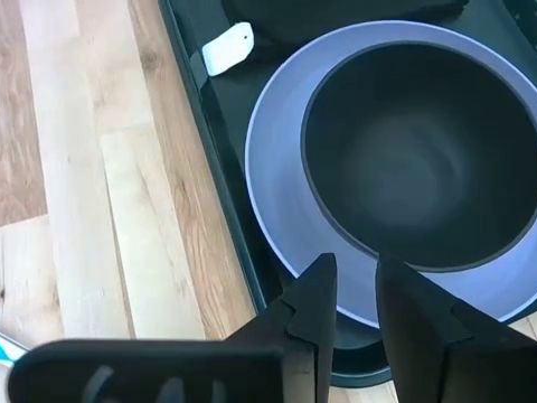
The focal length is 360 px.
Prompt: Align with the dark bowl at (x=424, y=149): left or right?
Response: right

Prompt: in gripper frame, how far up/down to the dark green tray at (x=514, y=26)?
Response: 0.096 meters up

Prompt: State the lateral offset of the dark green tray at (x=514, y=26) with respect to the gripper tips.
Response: 0.188 meters right

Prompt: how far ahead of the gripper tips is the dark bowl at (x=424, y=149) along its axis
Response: 0.176 meters

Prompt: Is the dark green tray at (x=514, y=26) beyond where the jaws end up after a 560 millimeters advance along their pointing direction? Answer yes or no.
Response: no

